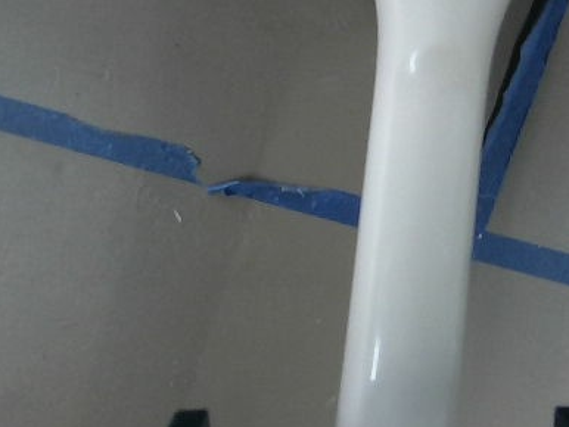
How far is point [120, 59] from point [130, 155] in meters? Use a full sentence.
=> A string stretched from point [120, 59] to point [130, 155] would measure 0.028 meters.
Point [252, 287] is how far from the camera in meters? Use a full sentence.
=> Point [252, 287] is at a depth of 0.214 meters.
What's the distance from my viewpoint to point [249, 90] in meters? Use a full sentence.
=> The distance between the lens and point [249, 90] is 0.195 meters.
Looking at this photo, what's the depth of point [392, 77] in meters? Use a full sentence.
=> The distance between the lens and point [392, 77] is 0.137 meters.
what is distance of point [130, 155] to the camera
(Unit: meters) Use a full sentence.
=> The estimated depth of point [130, 155] from the camera is 0.202 meters.
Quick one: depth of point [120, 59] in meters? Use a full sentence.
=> The depth of point [120, 59] is 0.194 meters.
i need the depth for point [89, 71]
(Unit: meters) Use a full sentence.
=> The camera is separated from point [89, 71] by 0.195 meters.
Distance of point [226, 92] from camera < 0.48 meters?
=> Yep.
